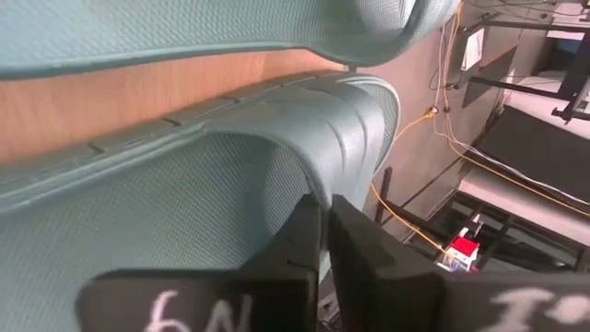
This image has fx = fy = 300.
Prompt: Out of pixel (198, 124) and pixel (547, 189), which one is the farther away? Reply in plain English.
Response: Probably pixel (547, 189).

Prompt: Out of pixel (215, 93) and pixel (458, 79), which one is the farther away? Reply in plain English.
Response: Probably pixel (458, 79).

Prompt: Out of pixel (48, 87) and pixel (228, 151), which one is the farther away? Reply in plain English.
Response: Probably pixel (228, 151).

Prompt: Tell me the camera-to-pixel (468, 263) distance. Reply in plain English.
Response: I'd estimate 2126 mm.

